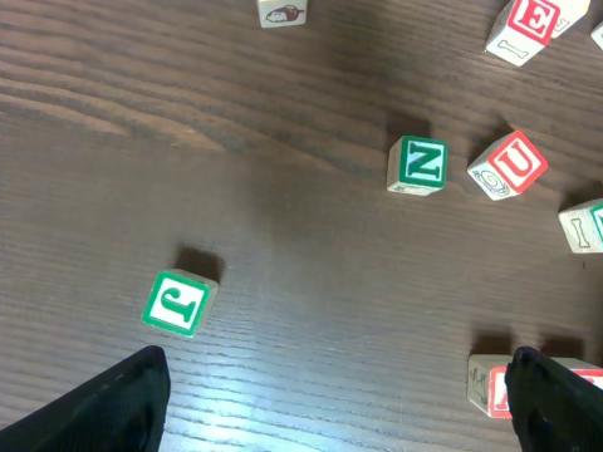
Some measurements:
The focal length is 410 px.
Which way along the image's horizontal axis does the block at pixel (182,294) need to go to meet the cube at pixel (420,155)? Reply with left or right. Right.
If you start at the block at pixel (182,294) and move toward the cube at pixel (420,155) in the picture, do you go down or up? Up.
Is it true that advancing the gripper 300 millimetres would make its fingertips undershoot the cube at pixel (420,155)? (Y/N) N.
